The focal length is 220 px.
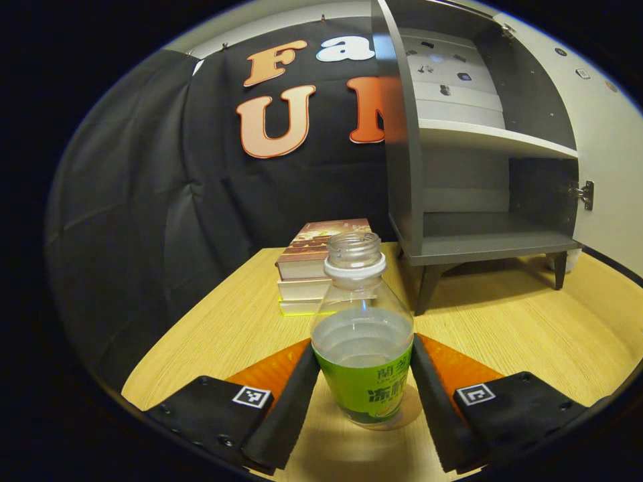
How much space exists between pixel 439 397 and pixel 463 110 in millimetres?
675

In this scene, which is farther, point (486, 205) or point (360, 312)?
point (486, 205)

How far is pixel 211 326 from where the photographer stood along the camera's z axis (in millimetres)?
368

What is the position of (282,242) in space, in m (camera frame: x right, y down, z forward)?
(-0.162, 0.008, 0.887)

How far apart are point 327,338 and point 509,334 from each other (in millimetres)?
323

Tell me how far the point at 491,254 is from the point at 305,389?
29.4 cm

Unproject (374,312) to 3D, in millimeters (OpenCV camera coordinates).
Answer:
(27, 44, 107)

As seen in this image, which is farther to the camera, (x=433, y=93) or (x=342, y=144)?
(x=342, y=144)

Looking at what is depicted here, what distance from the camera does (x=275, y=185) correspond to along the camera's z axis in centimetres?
78.9

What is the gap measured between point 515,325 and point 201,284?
3.323 ft

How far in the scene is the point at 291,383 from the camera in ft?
0.278

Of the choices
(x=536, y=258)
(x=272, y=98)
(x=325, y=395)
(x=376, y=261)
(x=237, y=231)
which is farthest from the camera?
(x=237, y=231)

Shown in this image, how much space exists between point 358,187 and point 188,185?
0.699 m

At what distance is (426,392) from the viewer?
7.0cm

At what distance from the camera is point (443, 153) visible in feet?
1.393

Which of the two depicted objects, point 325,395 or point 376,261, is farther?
point 325,395

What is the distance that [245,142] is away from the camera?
74.6 centimetres

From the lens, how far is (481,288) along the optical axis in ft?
1.140

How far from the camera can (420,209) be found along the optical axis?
0.256 metres

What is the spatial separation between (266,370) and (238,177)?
2.873 ft

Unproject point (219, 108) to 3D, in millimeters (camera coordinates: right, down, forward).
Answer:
(-501, -661, 711)

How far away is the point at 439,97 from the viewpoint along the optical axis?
39.0 cm

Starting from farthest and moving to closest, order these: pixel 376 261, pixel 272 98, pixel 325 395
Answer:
1. pixel 272 98
2. pixel 325 395
3. pixel 376 261
